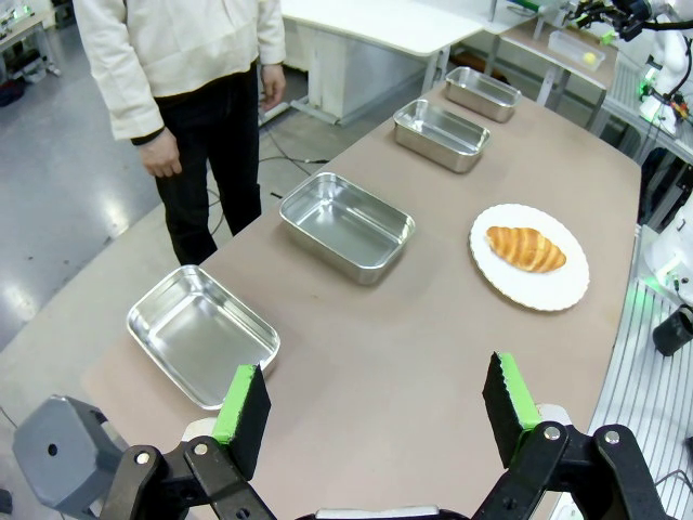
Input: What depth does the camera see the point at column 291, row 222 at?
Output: 55.8 cm or so.
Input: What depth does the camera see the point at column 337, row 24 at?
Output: 122.2 cm or so.
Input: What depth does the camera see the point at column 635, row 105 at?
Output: 121.9 cm or so.
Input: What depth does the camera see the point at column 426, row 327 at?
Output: 53.2 cm or so.
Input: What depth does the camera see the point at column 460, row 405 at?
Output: 46.7 cm or so.
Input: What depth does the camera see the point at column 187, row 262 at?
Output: 134.0 cm or so.
